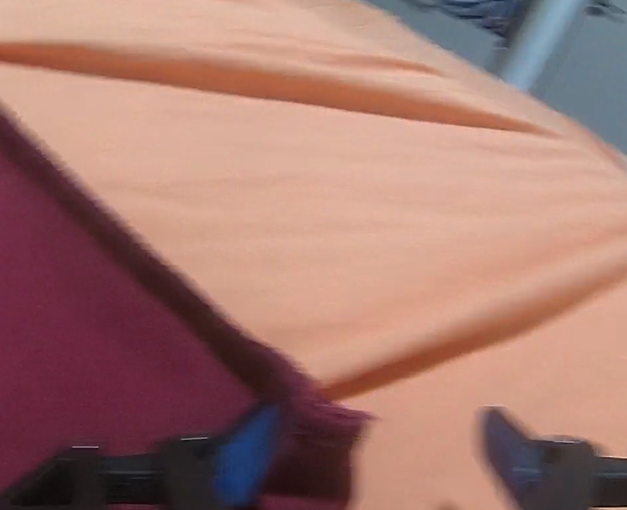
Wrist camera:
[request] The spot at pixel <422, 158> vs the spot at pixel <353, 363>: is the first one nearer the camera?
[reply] No
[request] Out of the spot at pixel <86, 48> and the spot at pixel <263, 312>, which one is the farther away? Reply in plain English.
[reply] Comparing the spot at pixel <86, 48> with the spot at pixel <263, 312>, the object at greater depth is the spot at pixel <86, 48>.
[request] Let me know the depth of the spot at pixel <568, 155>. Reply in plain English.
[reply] The distance from the camera to the spot at pixel <568, 155> is 50.3 centimeters.
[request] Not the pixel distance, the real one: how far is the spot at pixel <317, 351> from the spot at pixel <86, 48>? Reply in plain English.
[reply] Measured point to point, the spot at pixel <317, 351> and the spot at pixel <86, 48> are 31.0 centimeters apart.
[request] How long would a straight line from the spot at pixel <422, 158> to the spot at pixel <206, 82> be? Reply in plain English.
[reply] The spot at pixel <206, 82> lies at a distance from the spot at pixel <422, 158> of about 18.5 centimeters.
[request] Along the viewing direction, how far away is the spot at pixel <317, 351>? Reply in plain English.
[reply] The camera is separated from the spot at pixel <317, 351> by 20.8 centimeters.
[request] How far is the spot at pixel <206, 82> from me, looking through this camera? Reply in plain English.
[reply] In camera coordinates, the spot at pixel <206, 82> has a depth of 38.7 centimeters.
